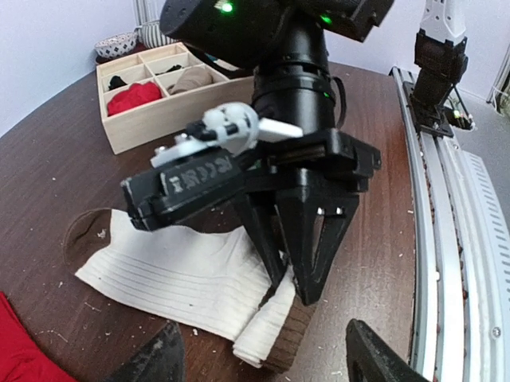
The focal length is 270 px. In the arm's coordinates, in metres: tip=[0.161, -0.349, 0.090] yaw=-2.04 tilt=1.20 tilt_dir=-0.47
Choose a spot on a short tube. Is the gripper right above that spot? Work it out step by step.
Short tube: pixel (269, 333)
Going straight down, the gripper lands at: (264, 359)
Offset right in the picture ≈ 0.003 m
Offset up in the picture ≈ 0.016 m
Picture right, in the arm's axes = (cos(yaw), sin(yaw)) = (cos(-2.04), sin(-2.04)) = (-0.452, -0.892)
Picture up, in the arm's axes = (-sin(yaw), cos(yaw)) = (0.892, -0.452)
Move = offset right · picture right + offset up · picture up = 0.003 · (-0.452, -0.892) + 0.016 · (0.892, -0.452) = (0.013, -0.010) m
Goal = tip + move = (0.161, -0.349) + (0.013, -0.010) = (0.174, -0.359) m
Distance to move = √(0.013² + (-0.010)²) = 0.016 m
Lined up (within 0.02 m)? 0.016 < 0.02, so yes
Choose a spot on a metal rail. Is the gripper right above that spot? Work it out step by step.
Metal rail: pixel (446, 223)
Going straight down, the gripper lands at: (264, 359)
Offset right in the picture ≈ 0.190 m
Offset up in the picture ≈ 0.119 m
Picture right, in the arm's axes = (cos(yaw), sin(yaw)) = (cos(-2.04), sin(-2.04)) = (-0.452, -0.892)
Picture up, in the arm's axes = (-sin(yaw), cos(yaw)) = (0.892, -0.452)
Move = offset right · picture right + offset up · picture up = 0.190 · (-0.452, -0.892) + 0.119 · (0.892, -0.452) = (0.020, -0.223) m
Goal = tip + move = (0.161, -0.349) + (0.020, -0.223) = (0.181, -0.572) m
Distance to move = √(0.020² + (-0.223)²) = 0.224 m
Lined up (within 0.02 m)? 0.224 ≥ 0.02, so no
